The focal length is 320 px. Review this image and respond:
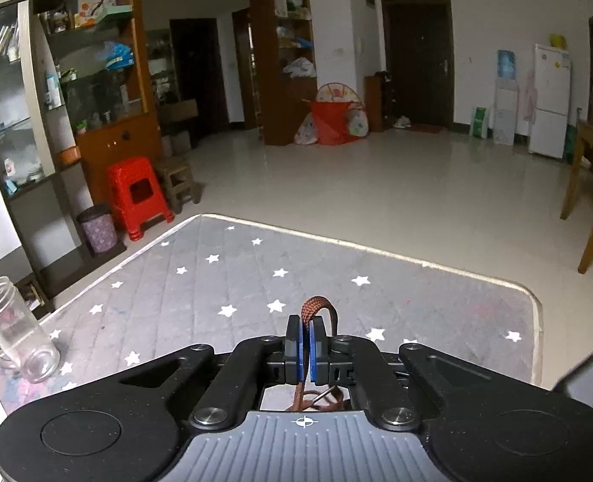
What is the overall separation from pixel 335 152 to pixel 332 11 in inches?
69.93

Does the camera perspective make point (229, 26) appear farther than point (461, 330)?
Yes

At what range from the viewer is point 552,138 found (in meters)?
2.429

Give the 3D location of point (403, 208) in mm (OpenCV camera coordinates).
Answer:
(654, -201, 1876)

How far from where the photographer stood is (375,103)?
356.8 cm

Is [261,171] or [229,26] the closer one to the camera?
[261,171]

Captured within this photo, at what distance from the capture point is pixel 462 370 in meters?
0.074

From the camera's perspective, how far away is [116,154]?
1.945 m

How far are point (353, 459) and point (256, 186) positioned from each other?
247.5 cm

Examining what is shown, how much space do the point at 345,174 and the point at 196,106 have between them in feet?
7.474

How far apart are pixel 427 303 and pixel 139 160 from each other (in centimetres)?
204.4

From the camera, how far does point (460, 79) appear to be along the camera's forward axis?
9.738ft

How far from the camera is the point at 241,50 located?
3684mm

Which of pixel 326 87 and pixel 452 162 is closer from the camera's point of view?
pixel 452 162

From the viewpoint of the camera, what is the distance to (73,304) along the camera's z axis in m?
0.420

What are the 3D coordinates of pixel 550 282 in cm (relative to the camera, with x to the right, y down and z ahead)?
(117.7, 18.4, 111.6)

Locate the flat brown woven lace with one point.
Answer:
(317,308)

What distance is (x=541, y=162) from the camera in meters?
2.543
